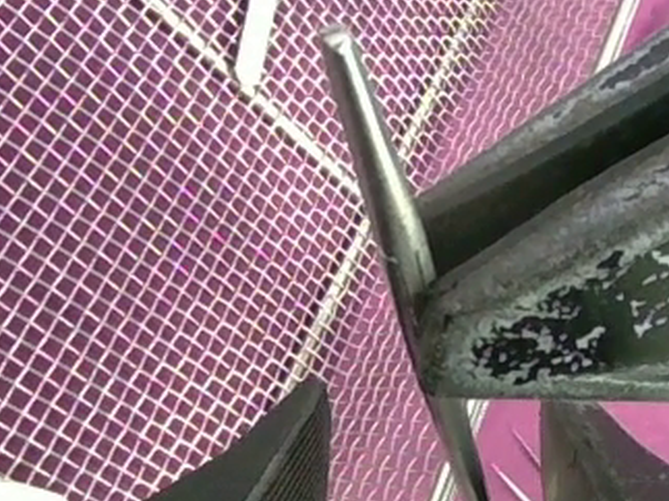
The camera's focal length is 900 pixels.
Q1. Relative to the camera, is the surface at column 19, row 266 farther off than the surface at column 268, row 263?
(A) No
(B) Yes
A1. A

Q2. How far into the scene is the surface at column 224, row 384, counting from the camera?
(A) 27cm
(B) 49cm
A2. A

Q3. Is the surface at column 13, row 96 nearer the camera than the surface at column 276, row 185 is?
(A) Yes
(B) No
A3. A

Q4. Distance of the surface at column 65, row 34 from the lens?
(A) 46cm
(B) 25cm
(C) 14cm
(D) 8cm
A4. B

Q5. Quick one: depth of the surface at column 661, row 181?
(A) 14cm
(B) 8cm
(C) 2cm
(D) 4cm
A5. B

